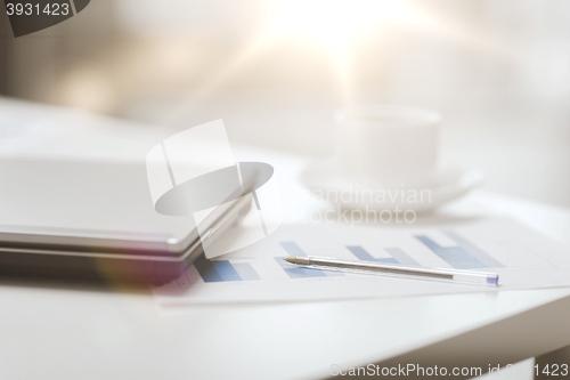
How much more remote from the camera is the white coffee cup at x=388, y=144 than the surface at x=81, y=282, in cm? 15.7
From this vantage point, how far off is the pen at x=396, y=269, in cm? 51.9
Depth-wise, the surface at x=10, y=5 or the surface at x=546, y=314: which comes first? surface at x=546, y=314
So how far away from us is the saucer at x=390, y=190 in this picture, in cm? 67.3
